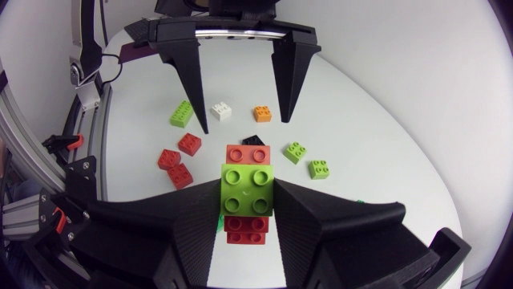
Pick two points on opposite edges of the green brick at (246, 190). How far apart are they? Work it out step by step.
Physical size ~ 3.2 cm
Edges: (246, 164), (246, 215)
Apparent size = 215 - 164 = 51 px
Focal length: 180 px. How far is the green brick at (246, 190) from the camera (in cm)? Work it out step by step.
Depth = focal length * physical size / apparent size = 180 * 3.2 / 51 = 11.3 cm
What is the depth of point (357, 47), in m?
0.61
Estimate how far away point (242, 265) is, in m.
0.20
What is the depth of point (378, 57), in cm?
54.2
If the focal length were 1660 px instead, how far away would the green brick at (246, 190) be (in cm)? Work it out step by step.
Depth = focal length * physical size / apparent size = 1660 * 3.2 / 51 = 104.2 cm
